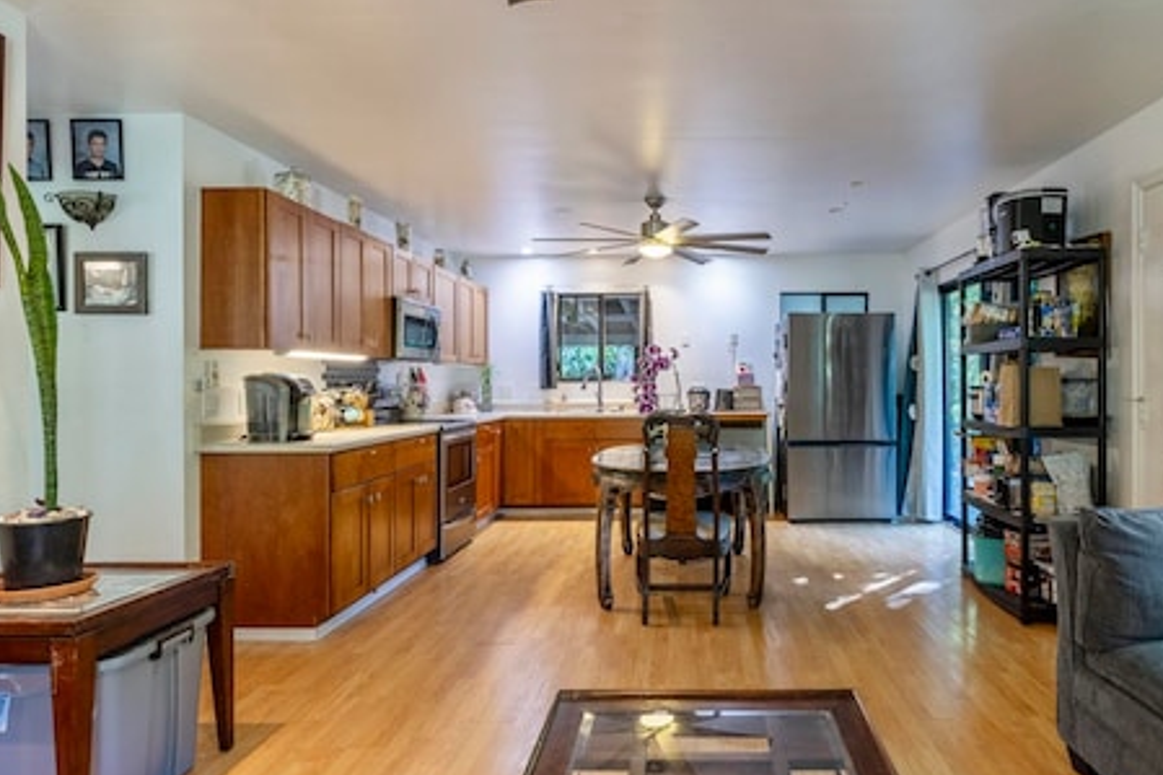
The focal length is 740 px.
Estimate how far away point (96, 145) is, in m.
3.252
